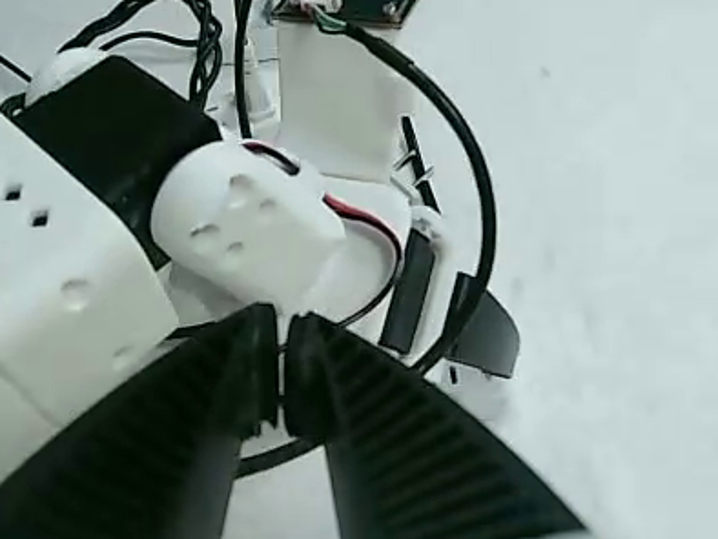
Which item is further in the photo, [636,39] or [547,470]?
[636,39]

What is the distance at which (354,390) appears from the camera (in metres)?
0.116

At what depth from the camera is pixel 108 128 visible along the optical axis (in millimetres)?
168

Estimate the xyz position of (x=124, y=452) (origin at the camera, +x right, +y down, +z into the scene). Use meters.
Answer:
(-0.027, 0.021, 0.097)

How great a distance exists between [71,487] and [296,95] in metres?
0.158

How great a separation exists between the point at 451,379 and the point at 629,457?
0.066 meters

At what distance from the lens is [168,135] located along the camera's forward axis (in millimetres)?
168

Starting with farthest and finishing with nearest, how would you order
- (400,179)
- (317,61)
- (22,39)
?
(22,39)
(400,179)
(317,61)

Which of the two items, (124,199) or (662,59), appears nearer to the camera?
(124,199)

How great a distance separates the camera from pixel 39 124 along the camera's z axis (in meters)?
0.169

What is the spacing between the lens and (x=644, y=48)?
15.50 inches

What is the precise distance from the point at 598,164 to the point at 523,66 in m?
0.067

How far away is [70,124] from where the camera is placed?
16.9cm

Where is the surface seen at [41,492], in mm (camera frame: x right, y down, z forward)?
(-34, 24, 90)

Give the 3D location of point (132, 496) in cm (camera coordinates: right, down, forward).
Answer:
(-2.5, 2.5, 9.1)

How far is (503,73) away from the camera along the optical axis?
15.40 inches

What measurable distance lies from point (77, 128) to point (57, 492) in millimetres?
98

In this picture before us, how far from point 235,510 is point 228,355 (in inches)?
7.37

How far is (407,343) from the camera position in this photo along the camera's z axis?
229 millimetres

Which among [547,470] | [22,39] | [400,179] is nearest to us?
[547,470]

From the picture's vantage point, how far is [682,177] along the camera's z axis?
353mm

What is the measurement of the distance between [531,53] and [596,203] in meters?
0.093
